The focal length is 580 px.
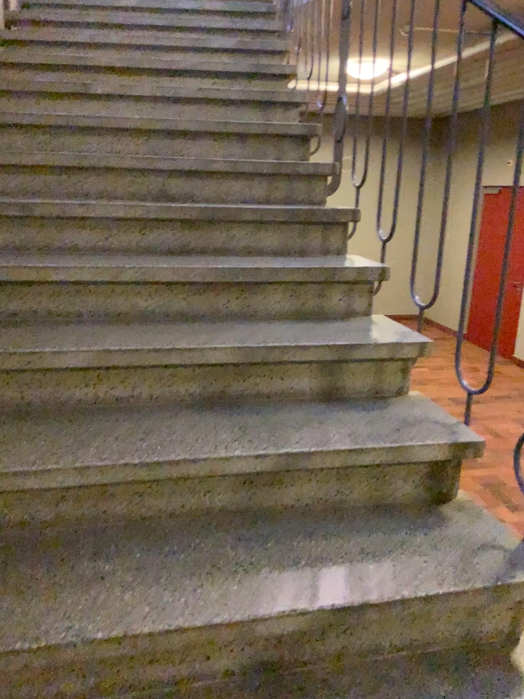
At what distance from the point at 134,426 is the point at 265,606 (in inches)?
21.0

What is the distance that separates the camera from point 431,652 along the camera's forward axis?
1150mm

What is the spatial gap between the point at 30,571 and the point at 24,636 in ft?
0.50

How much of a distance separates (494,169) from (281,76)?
1.97 metres

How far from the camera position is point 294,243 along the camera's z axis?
2066 mm

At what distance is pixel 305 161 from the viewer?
2375mm

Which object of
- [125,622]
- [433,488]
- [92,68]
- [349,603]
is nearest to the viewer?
[125,622]

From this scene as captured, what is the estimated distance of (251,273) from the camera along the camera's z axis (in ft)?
5.90

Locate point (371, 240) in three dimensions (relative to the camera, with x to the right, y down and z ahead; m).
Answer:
(0.39, -0.36, 2.08)

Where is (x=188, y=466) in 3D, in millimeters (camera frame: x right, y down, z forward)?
(-160, 275, 1276)

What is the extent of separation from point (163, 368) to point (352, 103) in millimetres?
1323

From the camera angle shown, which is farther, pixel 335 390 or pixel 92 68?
pixel 92 68

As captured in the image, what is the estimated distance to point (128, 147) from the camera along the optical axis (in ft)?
7.68

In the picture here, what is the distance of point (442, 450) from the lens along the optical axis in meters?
1.35

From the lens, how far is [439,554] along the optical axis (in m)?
1.20

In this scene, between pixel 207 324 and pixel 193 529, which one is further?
pixel 207 324

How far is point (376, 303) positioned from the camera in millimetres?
1963

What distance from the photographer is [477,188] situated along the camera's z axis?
141 cm

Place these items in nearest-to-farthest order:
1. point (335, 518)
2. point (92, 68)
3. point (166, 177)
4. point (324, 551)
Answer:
point (324, 551) < point (335, 518) < point (166, 177) < point (92, 68)

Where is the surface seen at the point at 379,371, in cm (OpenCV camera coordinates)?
(34, 8, 164)

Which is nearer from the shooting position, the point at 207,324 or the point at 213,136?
the point at 207,324

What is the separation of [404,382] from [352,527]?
20.2 inches

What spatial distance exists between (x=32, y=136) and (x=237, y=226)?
0.96 metres
